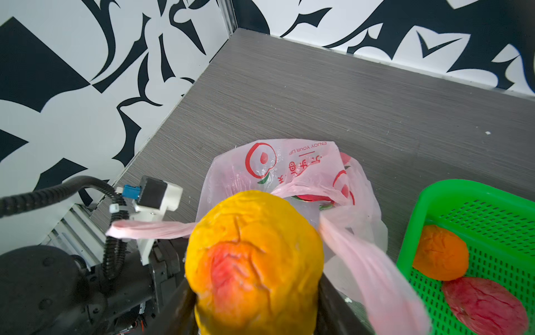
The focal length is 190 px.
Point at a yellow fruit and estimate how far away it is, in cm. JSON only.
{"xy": [255, 254], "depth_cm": 7.1}
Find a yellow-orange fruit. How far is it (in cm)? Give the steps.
Pixel: (441, 260)
Endpoints: (436, 279), (450, 231)
Apparent span = √((450 - 436)² + (279 - 231)²) = 50 px
True span ≈ 7.0 cm
Depth = focal length · true span / apparent span = 190 · 7.0 / 50 = 26.6 cm
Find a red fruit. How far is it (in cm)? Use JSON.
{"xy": [469, 300], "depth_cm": 25.5}
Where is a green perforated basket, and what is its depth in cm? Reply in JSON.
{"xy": [478, 219], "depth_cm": 29.1}
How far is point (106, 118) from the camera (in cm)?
48.6
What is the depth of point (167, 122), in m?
0.565
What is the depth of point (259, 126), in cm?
49.3
